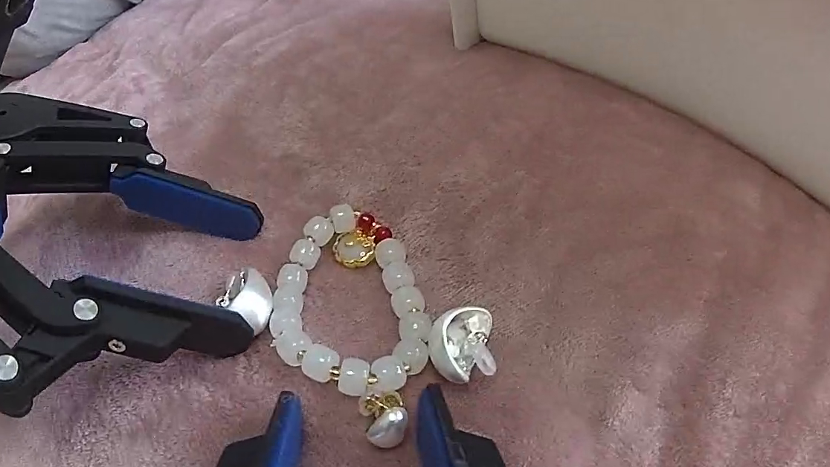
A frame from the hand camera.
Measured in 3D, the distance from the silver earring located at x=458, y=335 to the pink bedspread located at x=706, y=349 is 3 in.
